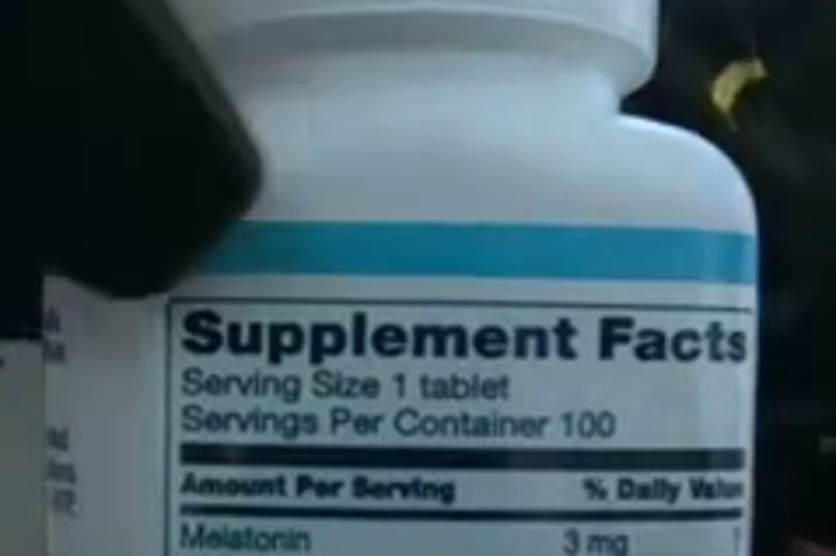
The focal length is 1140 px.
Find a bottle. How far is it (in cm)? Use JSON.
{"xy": [397, 442], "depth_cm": 7.0}
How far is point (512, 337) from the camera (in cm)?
7.0
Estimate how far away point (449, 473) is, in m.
0.070
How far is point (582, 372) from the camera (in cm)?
7.0
